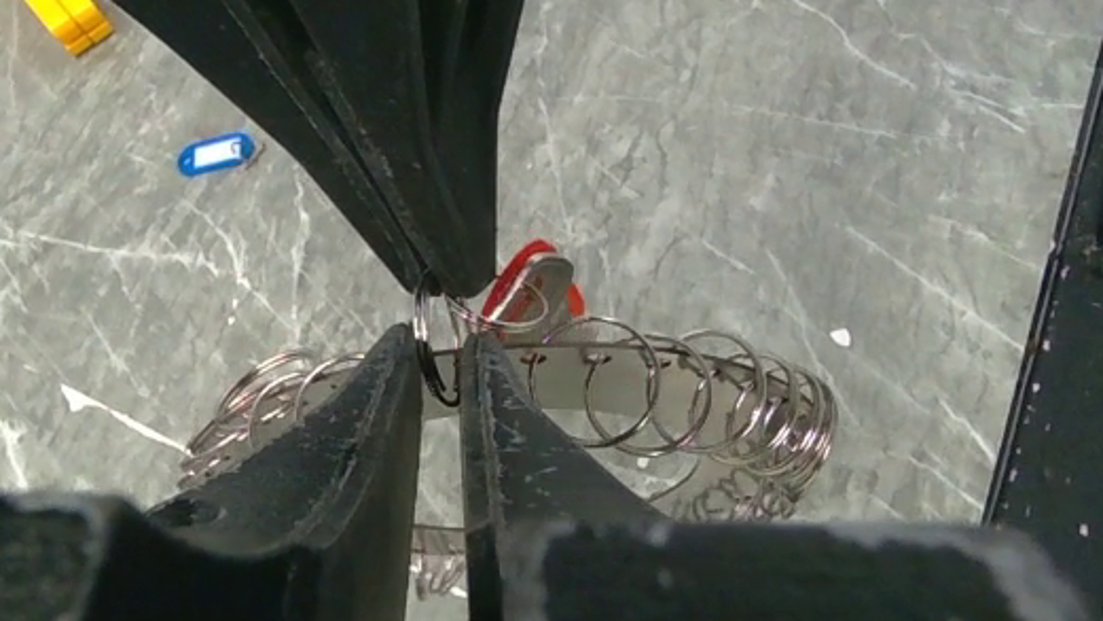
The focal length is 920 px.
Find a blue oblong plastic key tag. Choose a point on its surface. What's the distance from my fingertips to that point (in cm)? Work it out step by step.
Where the fingertips would meet: pixel (442, 346), depth: about 14.9 cm
Blue oblong plastic key tag: pixel (217, 153), depth: about 54.7 cm
Ahead = object depth - fingertip depth = 54.7 - 14.9 = 39.8 cm
Right of the fingertips: about -15.2 cm
Down from the fingertips: about -6.8 cm
Distance = sqrt(ahead^2 + right^2 + down^2) = sqrt(39.8^2 + (-15.2)^2 + (-6.8)^2) = 43.1 cm
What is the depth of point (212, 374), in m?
0.47
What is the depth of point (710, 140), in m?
0.48
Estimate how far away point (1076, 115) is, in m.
0.45
